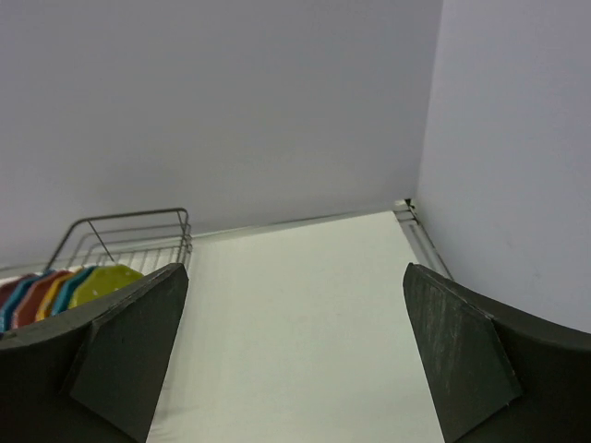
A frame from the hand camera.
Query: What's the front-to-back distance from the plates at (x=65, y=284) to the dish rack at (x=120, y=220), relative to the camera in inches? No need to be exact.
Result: 10 inches
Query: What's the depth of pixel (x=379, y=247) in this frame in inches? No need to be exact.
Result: 29 inches
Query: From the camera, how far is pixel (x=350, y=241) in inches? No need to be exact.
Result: 30 inches
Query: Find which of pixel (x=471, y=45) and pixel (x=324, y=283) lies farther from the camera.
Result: pixel (x=324, y=283)
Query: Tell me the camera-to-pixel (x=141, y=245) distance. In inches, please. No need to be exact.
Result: 32 inches
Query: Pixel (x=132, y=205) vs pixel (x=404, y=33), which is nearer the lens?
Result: pixel (x=404, y=33)
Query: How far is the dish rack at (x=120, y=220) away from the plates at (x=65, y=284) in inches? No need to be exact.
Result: 11 inches
